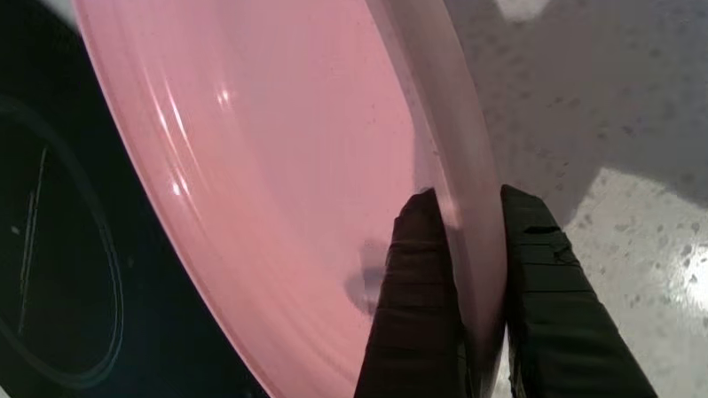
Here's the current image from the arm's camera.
Query: Depth order question: does the black cooktop located at <12, 248> come after the pink plate located at <254, 133> going away from the camera?
Result: yes
Query: From this vantage point, how far off is point <66, 136>, in m? Tell me briefly.
Result: Point <66, 136> has a depth from the camera of 0.339 m.
Query: Say which is more distant from the camera: the speckled countertop located at <697, 176> or point <47, 393>. Use a full sentence.
Result: Looking at the speckled countertop located at <697, 176> and point <47, 393>, the one further back is point <47, 393>.
